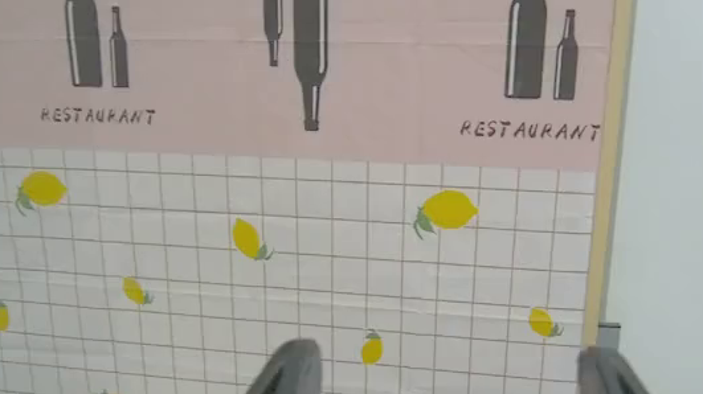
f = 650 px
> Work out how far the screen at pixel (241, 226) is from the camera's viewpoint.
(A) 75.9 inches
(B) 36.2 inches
(B)
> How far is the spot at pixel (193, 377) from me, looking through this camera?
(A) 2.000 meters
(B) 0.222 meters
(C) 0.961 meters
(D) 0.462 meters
(C)
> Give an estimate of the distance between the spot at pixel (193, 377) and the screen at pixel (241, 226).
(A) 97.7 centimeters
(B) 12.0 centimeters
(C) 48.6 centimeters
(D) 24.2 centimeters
(D)
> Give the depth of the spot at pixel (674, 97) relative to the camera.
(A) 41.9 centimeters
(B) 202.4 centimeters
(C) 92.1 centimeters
(C)
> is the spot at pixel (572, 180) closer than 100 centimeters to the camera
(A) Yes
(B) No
(A)
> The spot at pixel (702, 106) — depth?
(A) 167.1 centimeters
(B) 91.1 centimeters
(B)
